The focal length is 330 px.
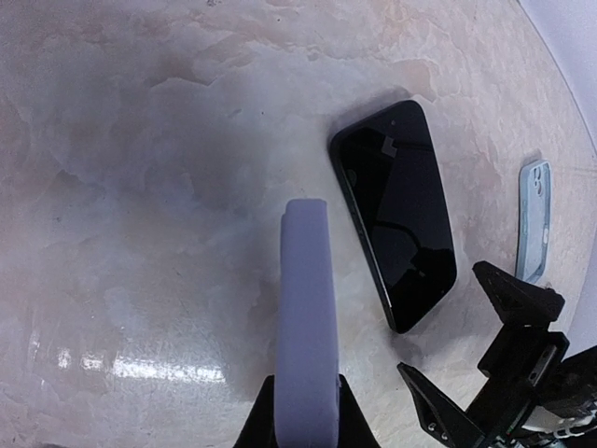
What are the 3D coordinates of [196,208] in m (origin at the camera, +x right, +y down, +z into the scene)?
(-0.045, -0.007, 0.141)

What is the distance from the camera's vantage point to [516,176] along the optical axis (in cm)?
27.9

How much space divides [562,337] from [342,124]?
22.7 centimetres

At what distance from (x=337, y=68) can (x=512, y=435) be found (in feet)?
0.853

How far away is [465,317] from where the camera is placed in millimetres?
271

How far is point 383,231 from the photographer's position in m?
0.186

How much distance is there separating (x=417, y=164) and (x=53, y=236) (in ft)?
0.637

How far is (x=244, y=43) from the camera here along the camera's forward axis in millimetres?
136

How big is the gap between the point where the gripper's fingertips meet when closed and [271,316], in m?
0.077

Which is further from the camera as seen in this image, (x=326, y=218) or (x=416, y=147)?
(x=416, y=147)

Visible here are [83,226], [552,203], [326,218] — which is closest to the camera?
[326,218]

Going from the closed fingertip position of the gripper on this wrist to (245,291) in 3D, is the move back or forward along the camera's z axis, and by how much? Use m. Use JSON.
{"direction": "forward", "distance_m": 0.065}

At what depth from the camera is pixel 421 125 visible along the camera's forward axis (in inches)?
7.22

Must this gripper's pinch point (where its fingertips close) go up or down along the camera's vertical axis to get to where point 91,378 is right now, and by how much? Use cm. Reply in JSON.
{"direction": "down", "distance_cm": 2.4}

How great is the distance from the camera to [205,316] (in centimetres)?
15.1

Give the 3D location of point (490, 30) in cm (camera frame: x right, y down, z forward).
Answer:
(17.4, -17.7, 22.9)

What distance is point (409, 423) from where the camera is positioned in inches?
10.50

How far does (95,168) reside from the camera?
0.116 meters

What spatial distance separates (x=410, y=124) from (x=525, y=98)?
21.3cm

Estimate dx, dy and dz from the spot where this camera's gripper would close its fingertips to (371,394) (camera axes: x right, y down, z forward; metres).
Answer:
(0.054, 0.079, 0.131)

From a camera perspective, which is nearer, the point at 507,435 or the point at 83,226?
the point at 83,226

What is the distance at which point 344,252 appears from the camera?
0.185m

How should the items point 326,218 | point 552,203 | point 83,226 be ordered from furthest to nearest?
1. point 552,203
2. point 83,226
3. point 326,218

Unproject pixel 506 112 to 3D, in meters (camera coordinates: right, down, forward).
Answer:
(0.193, -0.105, 0.255)

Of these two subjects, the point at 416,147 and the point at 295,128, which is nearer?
the point at 295,128

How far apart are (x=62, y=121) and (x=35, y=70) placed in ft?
0.088

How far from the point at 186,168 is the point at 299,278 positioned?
0.274 feet
